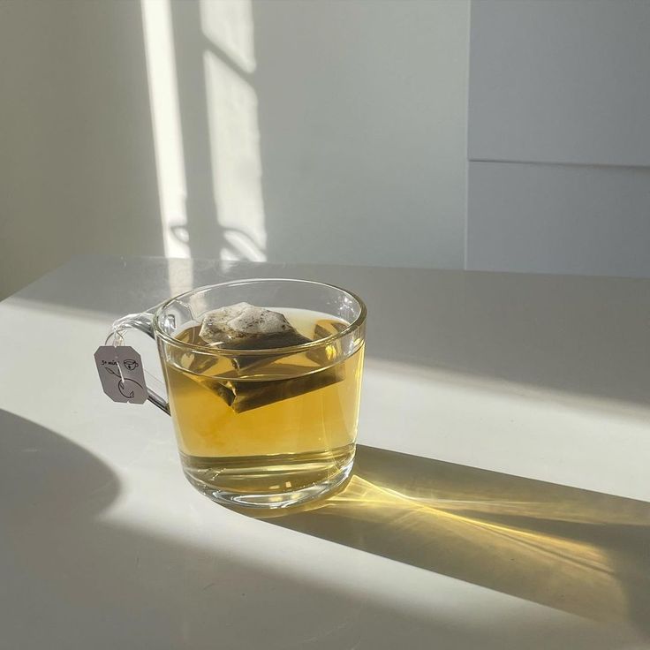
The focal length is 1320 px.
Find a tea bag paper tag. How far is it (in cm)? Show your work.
Position in the image: (121, 374)
Opposite edges: (105, 345), (138, 403)
Size in the image = √((138 - 105)² + (403 - 345)²) = 67 px
Physical size ≈ 3.0 cm
Distance = focal length · physical size / size in the image = 1320 · 3.0 / 67 = 59.1 cm
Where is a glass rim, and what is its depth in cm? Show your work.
Position in the image: (266, 350)
Opposite edges: (154, 325), (365, 316)
Size in the image = √((365 - 154)² + (325 - 316)²) = 211 px
Physical size ≈ 8.5 cm
Distance = focal length · physical size / size in the image = 1320 · 8.5 / 211 = 53.2 cm
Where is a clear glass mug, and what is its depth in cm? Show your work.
Position in the image: (262, 392)
Opposite edges: (207, 286), (315, 498)
Size in the image = √((315 - 207)² + (498 - 286)²) = 238 px
Physical size ≈ 9.8 cm
Distance = focal length · physical size / size in the image = 1320 · 9.8 / 238 = 54.4 cm
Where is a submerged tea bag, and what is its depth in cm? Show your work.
Position in the image: (259, 336)
Opposite edges: (202, 321), (315, 389)
Size in the image = √((315 - 202)² + (389 - 321)²) = 132 px
Physical size ≈ 5.5 cm
Distance = focal length · physical size / size in the image = 1320 · 5.5 / 132 = 55.0 cm
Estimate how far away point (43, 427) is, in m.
0.635
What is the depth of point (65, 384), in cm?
68.4
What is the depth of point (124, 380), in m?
0.604
